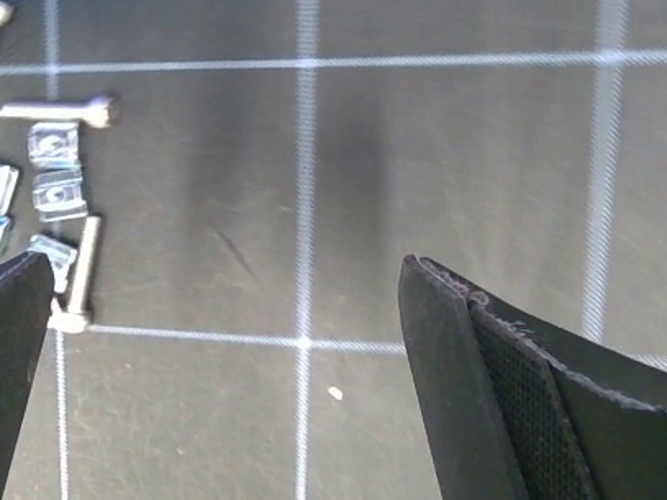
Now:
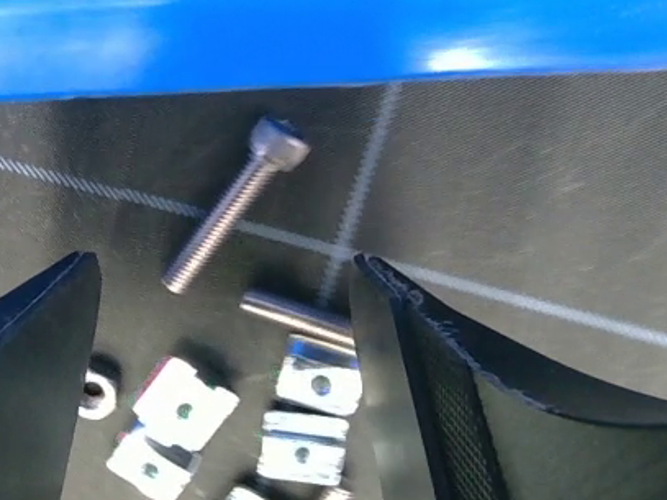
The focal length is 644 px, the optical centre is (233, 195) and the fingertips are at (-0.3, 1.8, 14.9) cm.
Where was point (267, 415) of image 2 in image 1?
[36, 178]
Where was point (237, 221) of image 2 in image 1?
out of view
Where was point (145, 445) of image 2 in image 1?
out of view
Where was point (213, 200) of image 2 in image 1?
out of view
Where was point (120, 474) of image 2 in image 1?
out of view
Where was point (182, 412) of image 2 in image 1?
out of view
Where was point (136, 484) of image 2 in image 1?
out of view
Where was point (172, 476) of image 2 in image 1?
out of view
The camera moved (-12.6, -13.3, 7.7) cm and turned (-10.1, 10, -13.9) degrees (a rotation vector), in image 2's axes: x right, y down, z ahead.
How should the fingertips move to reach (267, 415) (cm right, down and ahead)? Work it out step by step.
In image 1: (36, 178)
Lens distortion: small
Without the rotation = (36, 178) rotated by (10.1, -10, 13.9) degrees = (-76, -9)
Shift in y = -9 - 415 = -424 px
Pixels from centre = -9 - 195 = -204 px
Depth = (focal length * move down - pixels from centre * move ahead) / shift = (644 * (-13.3) - (-204) * 7.7) / (-424) = (-8565.2 - (-1570.8)) / (-424) = -6994.4 / (-424) = 16.5 cm
Right of the camera = (x - centre x) * depth / focal length = (267 - 233) * 16.5 / 644 = 0.9 cm
Down from the camera = (y - centre y) * depth / focal length = (415 - 195) * 16.5 / 644 = 5.6 cm
From the fingertips = (right, down, depth) - fingertips = (0.9, 5.6, 16.5) - (-0.3, 1.8, 14.9) = (1.2, 3.8, 1.6) cm
Would the fingertips close on that exact spot? no
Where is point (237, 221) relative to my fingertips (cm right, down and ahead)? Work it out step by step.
In image 1: out of view, so can't triangulate
Depth by eye ~ 15.6 cm
Right of the camera = (x - centre x) * depth / focal length = (237 - 233) * 15.6 / 644 = 0.1 cm
Down from the camera = (y - centre y) * depth / focal length = (221 - 195) * 15.6 / 644 = 0.6 cm
From the fingertips = (right, down, depth) - fingertips = (0.1, 0.6, 15.6) - (-0.3, 1.8, 14.9) = (0.4, -1.2, 0.7) cm
Would the fingertips close on that exact spot? maybe
